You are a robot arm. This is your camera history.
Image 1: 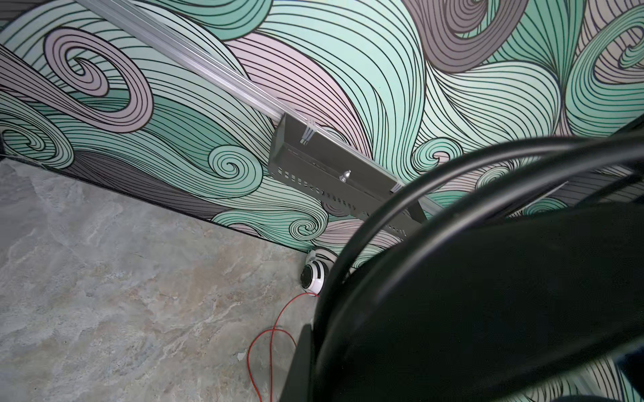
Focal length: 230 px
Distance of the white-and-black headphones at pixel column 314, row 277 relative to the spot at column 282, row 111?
Just about 42.5 cm.
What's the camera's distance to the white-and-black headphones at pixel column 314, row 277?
Estimated at 65.4 cm.
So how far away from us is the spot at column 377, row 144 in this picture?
55.6 cm from the camera.
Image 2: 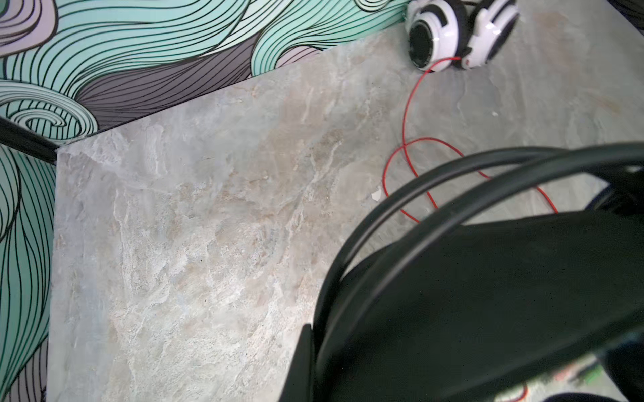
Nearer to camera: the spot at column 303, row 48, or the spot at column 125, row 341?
Should be the spot at column 125, row 341.
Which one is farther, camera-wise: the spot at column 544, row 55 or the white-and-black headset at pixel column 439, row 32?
I think the spot at column 544, row 55.
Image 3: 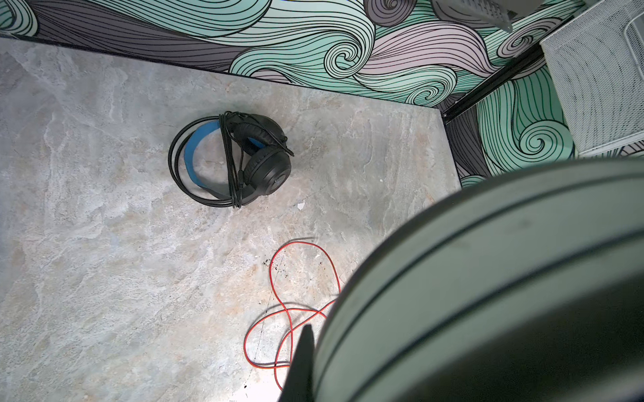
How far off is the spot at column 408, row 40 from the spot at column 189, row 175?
Somewhere around 58.0 cm.
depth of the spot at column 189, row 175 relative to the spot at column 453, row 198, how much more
35.0 cm.
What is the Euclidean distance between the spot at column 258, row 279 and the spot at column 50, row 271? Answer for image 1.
40.4 cm or so.
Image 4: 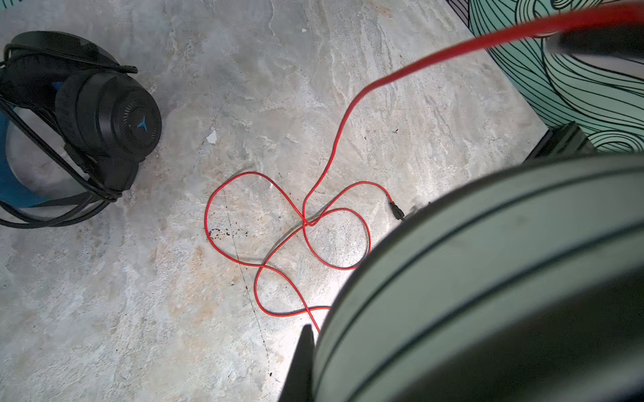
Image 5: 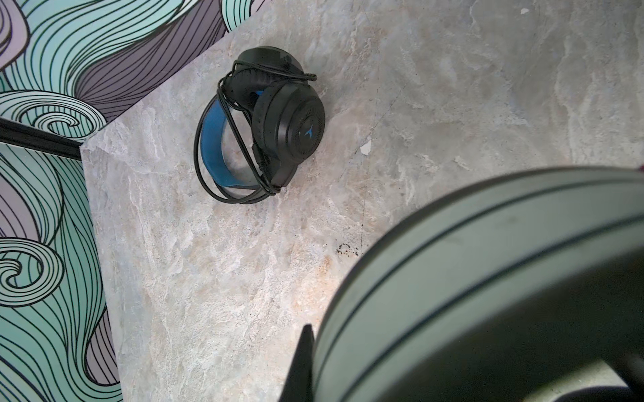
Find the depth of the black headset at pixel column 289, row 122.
Its depth is about 26.3 cm.
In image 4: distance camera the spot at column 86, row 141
It's roughly 24.4 cm from the lens.
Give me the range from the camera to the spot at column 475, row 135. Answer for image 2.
38.0 cm or so.
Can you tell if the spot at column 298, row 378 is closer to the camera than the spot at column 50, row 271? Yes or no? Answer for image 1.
Yes
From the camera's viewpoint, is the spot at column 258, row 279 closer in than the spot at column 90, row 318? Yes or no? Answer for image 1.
No
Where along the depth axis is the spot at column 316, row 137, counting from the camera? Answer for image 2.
Somewhere near 40.9 cm.
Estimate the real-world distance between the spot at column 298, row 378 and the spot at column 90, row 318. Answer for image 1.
The distance is about 54.9 cm.
